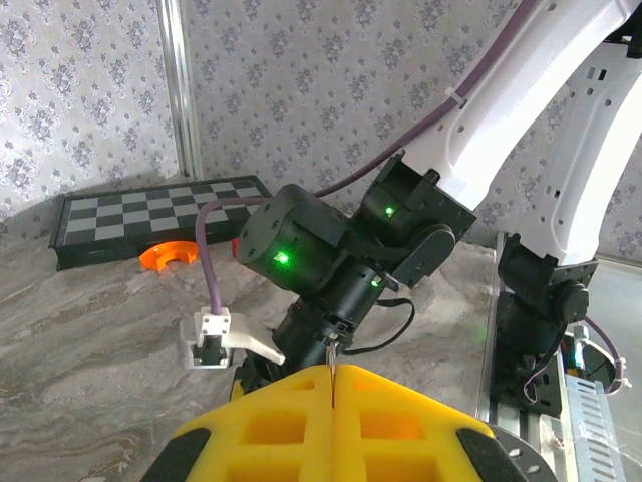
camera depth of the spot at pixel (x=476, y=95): 10.9 in
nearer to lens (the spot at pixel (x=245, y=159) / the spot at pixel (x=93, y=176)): the spot at pixel (x=93, y=176)
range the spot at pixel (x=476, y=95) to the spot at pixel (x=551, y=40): 2.2 in
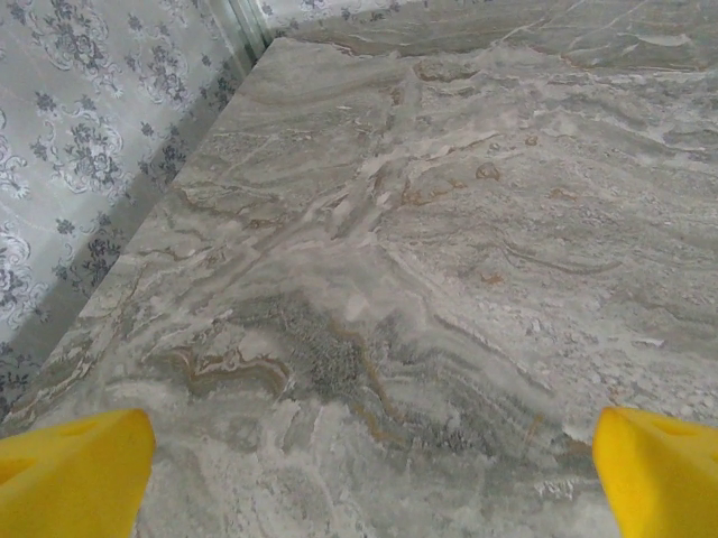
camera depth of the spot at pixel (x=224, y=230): 11.1 in
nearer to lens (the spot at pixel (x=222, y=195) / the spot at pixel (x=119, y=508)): the spot at pixel (x=119, y=508)
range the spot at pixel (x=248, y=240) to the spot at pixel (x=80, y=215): 6.3 in
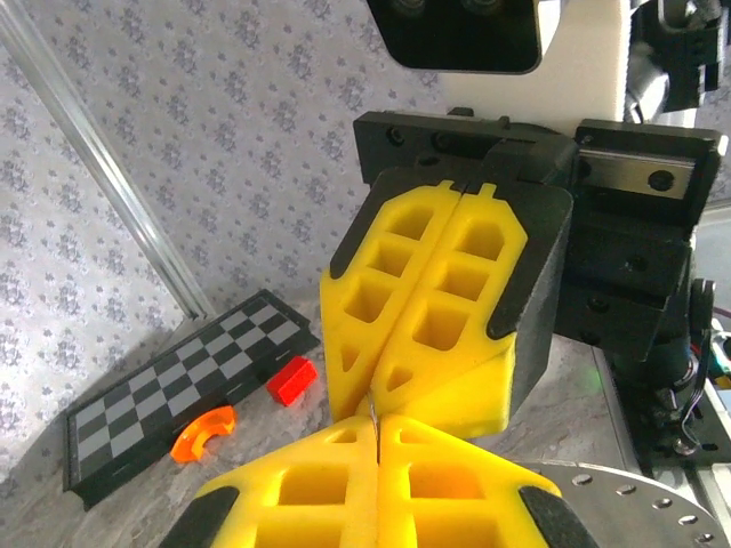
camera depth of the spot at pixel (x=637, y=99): 6.8 in
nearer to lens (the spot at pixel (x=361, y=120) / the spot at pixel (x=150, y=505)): the spot at pixel (x=361, y=120)
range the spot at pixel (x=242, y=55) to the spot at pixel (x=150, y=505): 24.3 in
